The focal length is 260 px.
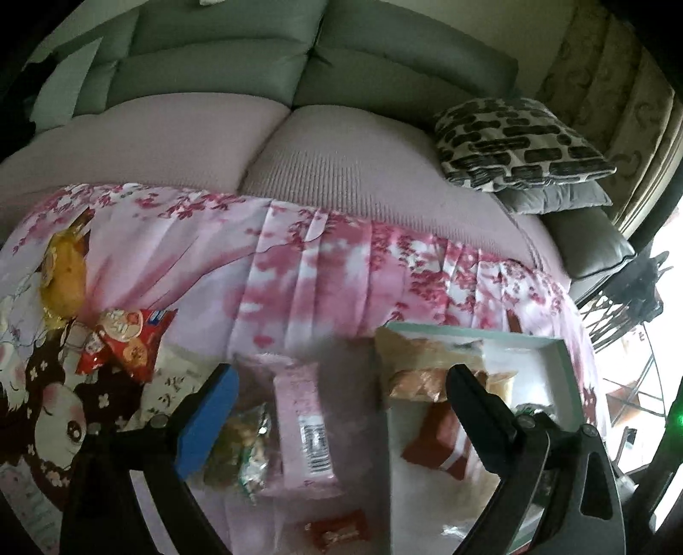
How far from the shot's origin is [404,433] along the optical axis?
188mm

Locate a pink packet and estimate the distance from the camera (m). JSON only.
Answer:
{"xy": [303, 431], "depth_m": 0.144}

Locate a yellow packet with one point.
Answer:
(64,273)

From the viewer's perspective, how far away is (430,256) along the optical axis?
0.32m

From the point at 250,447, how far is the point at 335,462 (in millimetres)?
77

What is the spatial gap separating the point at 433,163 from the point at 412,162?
0.182ft

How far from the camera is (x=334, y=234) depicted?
29.6cm

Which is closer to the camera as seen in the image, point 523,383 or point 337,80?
point 523,383

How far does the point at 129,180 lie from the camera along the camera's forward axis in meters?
0.28

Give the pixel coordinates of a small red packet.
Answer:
(337, 530)

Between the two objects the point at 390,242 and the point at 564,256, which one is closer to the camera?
the point at 390,242

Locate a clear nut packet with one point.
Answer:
(243, 448)

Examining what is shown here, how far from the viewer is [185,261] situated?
224 mm

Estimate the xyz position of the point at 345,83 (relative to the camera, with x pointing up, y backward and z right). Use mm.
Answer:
(646, -613, 16)

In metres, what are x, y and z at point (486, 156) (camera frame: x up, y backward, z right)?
(0.279, -0.417, 0.297)

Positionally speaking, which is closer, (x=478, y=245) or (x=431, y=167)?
(x=478, y=245)

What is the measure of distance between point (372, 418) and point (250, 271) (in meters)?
0.17

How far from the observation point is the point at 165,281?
8.17 inches

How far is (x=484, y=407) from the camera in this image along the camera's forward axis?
0.254 ft

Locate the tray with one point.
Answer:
(568,367)

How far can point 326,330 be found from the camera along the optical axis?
0.736ft

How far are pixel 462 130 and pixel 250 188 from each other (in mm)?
455
